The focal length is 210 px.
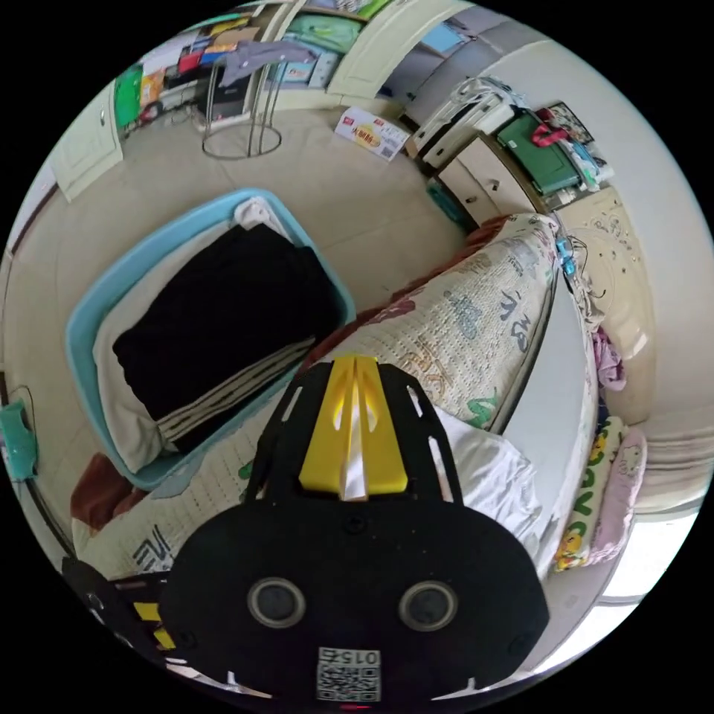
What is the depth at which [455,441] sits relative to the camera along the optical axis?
191mm

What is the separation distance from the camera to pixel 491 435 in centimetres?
19.6

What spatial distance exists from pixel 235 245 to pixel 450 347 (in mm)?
365

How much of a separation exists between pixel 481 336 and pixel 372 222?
742 mm

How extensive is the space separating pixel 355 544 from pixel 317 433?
0.041 m

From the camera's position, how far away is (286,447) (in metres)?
0.068

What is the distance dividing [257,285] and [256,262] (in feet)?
0.137

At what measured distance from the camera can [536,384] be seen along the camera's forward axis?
0.871 feet

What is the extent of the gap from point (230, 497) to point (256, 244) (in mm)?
358

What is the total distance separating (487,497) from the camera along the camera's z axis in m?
0.182

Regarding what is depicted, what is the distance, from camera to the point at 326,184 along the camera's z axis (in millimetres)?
689

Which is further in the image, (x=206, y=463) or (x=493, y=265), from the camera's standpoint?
(x=493, y=265)

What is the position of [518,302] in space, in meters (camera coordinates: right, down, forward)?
(0.295, -0.108, 0.307)

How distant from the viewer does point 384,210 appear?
0.783 metres

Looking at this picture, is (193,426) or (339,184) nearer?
(193,426)

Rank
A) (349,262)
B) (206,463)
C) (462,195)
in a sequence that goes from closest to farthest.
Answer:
1. (206,463)
2. (349,262)
3. (462,195)

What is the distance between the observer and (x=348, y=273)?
668 millimetres

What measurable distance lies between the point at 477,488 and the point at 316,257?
40.2cm

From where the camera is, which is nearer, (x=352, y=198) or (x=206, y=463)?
(x=206, y=463)

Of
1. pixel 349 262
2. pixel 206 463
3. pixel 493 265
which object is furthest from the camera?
pixel 349 262

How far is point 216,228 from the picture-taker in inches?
12.16

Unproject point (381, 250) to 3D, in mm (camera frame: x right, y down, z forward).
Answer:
(93, -428, 738)

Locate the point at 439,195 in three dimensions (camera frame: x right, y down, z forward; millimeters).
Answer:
(470, -940, 909)
